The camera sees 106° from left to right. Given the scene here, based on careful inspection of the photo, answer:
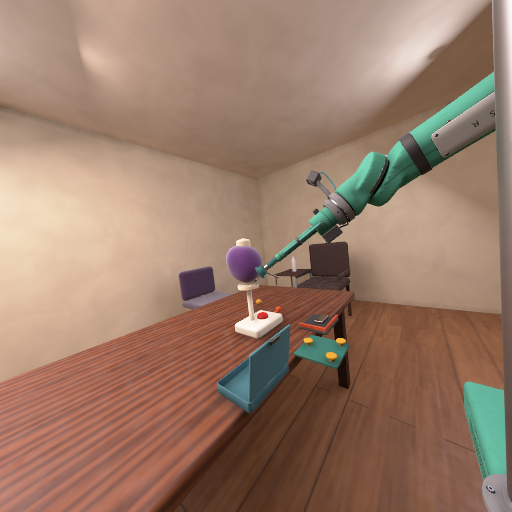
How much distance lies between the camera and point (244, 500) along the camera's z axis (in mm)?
865

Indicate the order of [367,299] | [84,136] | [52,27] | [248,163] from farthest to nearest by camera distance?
[248,163] → [367,299] → [84,136] → [52,27]

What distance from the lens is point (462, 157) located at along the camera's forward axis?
7.487 feet

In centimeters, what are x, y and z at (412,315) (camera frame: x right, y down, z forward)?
(203.6, 77.4, 246.2)

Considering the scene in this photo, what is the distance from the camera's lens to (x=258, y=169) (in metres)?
3.73

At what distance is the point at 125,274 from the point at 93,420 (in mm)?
2102

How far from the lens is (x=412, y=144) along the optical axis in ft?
0.99

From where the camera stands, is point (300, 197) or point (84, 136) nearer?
point (84, 136)

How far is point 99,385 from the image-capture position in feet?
2.22

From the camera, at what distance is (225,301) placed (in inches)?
60.62

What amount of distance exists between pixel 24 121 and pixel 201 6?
1.92 m

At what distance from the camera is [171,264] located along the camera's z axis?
2.72m

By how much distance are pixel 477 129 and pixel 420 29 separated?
6.885ft

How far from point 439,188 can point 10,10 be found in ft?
13.16

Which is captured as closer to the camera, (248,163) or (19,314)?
(19,314)

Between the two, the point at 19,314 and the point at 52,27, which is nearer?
the point at 52,27

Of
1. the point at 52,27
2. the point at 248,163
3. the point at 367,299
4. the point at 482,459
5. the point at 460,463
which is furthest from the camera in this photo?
the point at 248,163

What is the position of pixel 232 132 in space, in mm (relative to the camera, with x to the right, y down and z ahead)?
(-300, -1578, 2417)

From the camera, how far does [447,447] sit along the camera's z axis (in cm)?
97.9

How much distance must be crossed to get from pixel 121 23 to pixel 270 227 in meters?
3.34

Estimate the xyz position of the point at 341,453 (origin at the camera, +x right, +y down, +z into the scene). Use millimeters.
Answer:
(455, 1051, 1007)

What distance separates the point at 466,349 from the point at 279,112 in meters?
2.99

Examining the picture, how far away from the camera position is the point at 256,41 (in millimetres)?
1361
